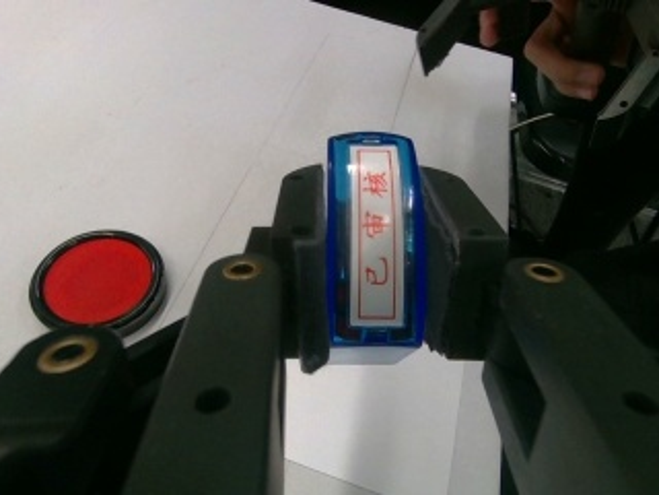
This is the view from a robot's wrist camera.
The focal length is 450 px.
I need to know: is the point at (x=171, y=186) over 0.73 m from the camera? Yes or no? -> No.
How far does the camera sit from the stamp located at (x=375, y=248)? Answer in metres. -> It's 0.101 m away.
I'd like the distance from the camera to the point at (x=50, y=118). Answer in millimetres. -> Approximately 330 mm.
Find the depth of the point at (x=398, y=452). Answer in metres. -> It's 0.228 m away.
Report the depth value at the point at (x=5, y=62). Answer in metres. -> Close to 0.359 m.
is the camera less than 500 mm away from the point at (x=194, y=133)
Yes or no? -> Yes.
